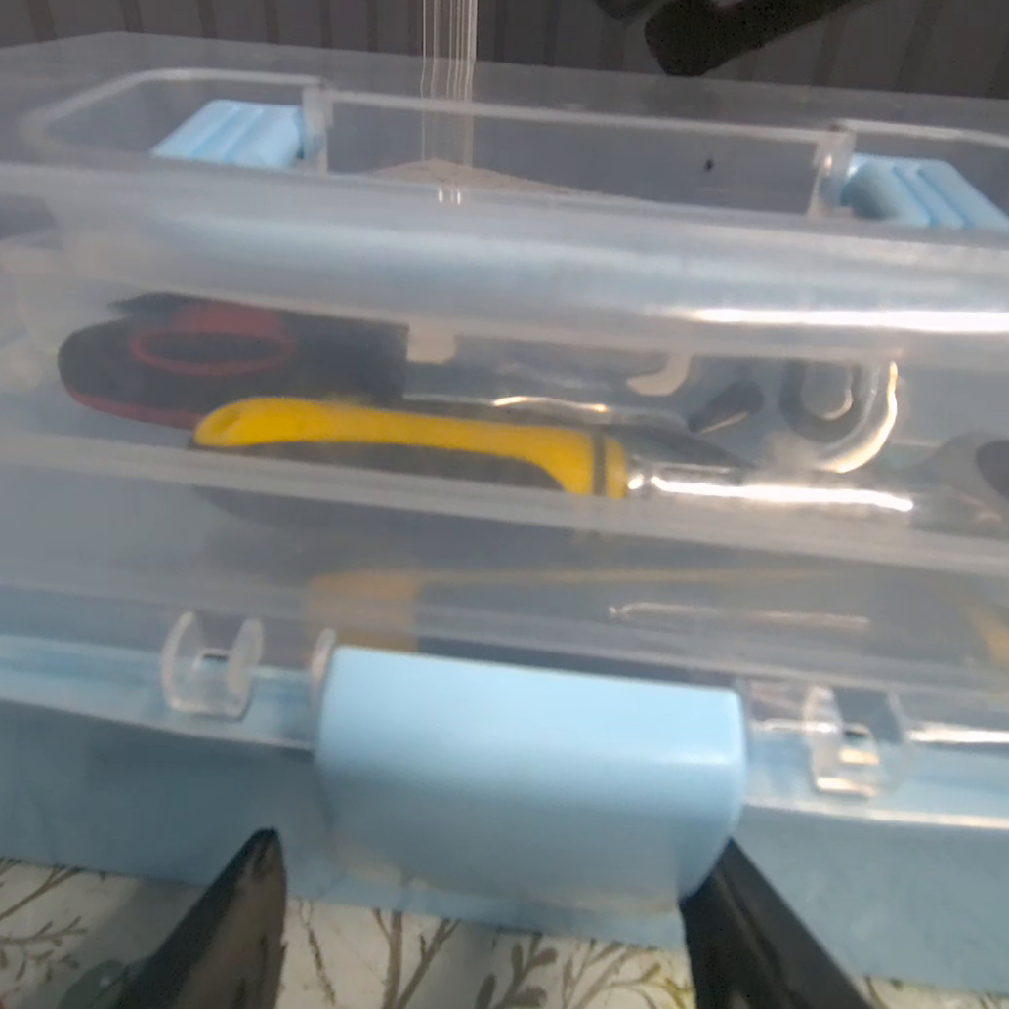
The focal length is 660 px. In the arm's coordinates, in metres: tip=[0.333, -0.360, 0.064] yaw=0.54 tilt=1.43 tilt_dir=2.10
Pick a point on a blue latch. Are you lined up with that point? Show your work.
Blue latch: at (530, 764)
Spot straight below the gripper: (479, 869)
Gap right in the image ≈ 0.004 m
Gap up in the image ≈ -0.007 m (as if seen from straight overhead; perspective puts the point's pixel above the landing spot)
Image right, in the arm's axes = (cos(yaw), sin(yaw)) = (cos(0.54), sin(0.54)) = (0.858, 0.514)
Image up, in the arm's axes = (-sin(yaw), cos(yaw)) = (-0.514, 0.858)
Move = gap right * image right + gap up * image up = 0.004 * (0.858, 0.514) + (-0.007) * (-0.514, 0.858) = (0.007, -0.004) m
Target = tip + move = (0.333, -0.360) + (0.007, -0.004) = (0.340, -0.364) m
Length of the move = sqrt(0.007^2 + (-0.004)^2) = 0.008 m
Lined up (within 0.02 m)? 0.008 < 0.02, so yes
